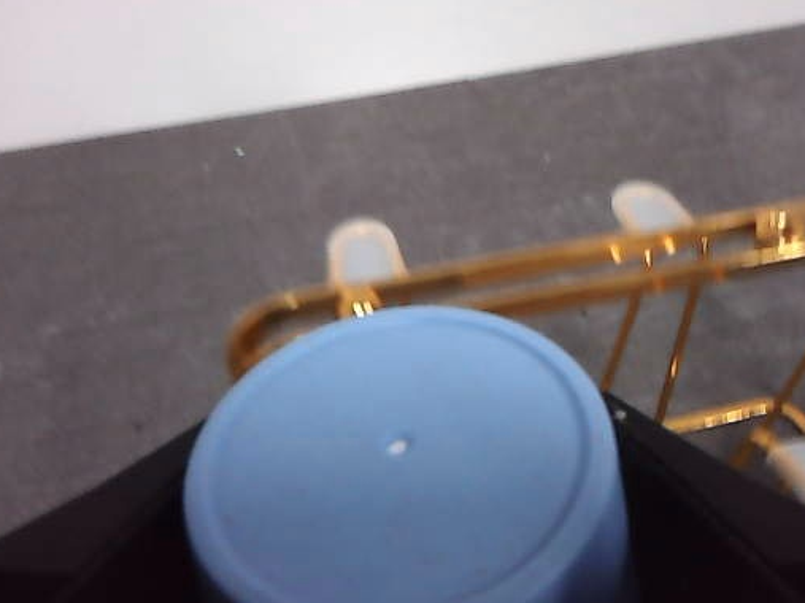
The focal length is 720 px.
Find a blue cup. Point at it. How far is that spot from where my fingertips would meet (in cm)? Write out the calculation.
Where the fingertips would meet: at (422, 419), depth ≈ 13.3 cm
Blue cup: at (405, 487), depth ≈ 8.7 cm
Ahead = object depth − fingertip depth = 8.7 − 13.3 = -4.6 cm
Right of the fingertips ≈ -0.2 cm
Down from the fingertips ≈ -0.1 cm
Straight-line distance = √(ahead² + right² + down²) = √((-4.6)² + (-0.2)² + (-0.1)²) = 4.6 cm
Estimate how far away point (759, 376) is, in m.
0.38
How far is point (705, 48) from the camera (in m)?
0.68
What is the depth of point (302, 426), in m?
0.10
